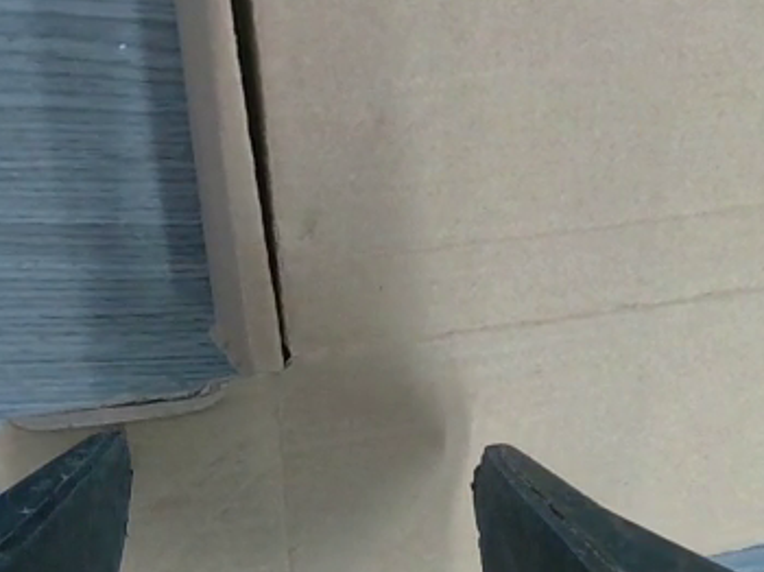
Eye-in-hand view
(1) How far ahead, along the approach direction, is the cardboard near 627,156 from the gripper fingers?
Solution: Around 4.7 cm forward.
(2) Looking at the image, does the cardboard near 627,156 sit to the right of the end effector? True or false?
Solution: True.
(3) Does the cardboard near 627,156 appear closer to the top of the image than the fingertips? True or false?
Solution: True.
